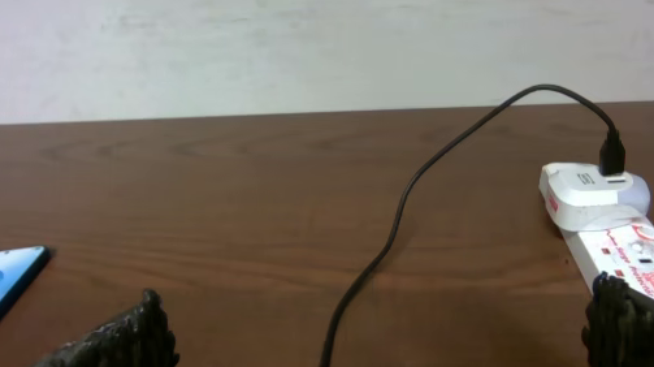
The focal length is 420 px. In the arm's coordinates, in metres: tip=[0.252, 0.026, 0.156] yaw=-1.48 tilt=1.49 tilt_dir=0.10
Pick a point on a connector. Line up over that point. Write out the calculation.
Connector: pixel (613, 151)
Where the gripper would land: below the picture
Error right in the picture ≈ 0.178 m
Error up in the picture ≈ 0.222 m
Picture right, in the arm's axes = (cos(yaw), sin(yaw)) = (cos(-1.48), sin(-1.48)) = (0.091, -0.996)
Picture up, in the arm's axes = (-sin(yaw), cos(yaw)) = (0.996, 0.091)
Move = error right · picture right + error up · picture up = 0.178 · (0.091, -0.996) + 0.222 · (0.996, 0.091) = (0.237, -0.157) m
New position = tip + move = (0.252, 0.026) + (0.237, -0.157) = (0.489, -0.131) m
Distance to move = √(0.237² + (-0.157)²) = 0.284 m
Lined up to begin with (within 0.02 m)? 0.284 ≥ 0.02, so no
